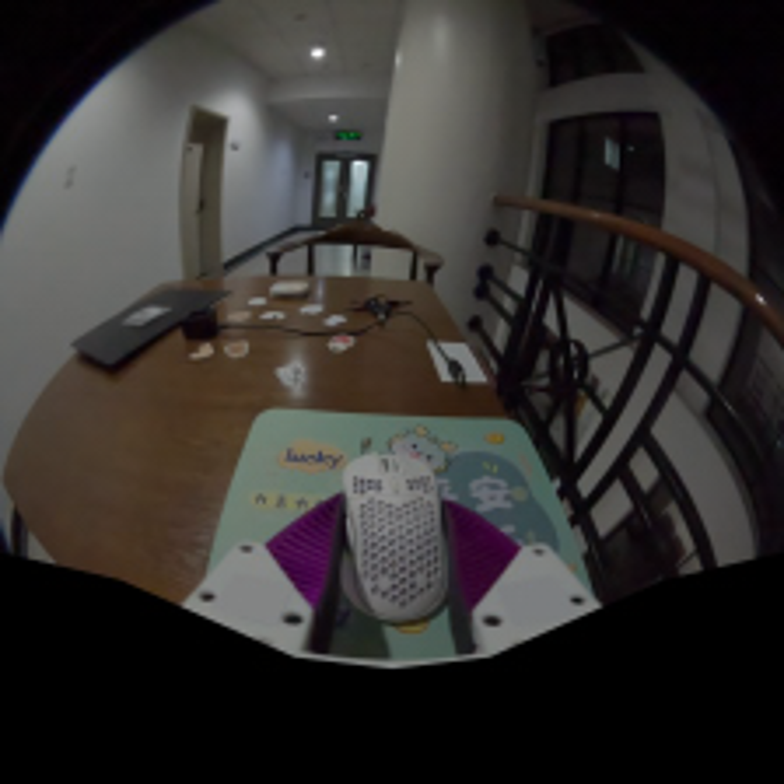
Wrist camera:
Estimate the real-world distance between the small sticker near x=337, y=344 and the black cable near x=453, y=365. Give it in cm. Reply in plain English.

The vector from the small sticker near x=337, y=344 to the black cable near x=453, y=365 has a length of 15.3 centimeters.

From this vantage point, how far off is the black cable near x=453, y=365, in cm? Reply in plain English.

The estimated depth of the black cable near x=453, y=365 from the camera is 36.3 centimeters.

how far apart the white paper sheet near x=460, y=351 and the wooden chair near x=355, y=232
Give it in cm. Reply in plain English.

The real-world distance between the white paper sheet near x=460, y=351 and the wooden chair near x=355, y=232 is approximately 105.5 centimeters.

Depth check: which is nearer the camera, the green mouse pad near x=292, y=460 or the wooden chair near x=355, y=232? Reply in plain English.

Between the green mouse pad near x=292, y=460 and the wooden chair near x=355, y=232, the one that comes first in depth is the green mouse pad.

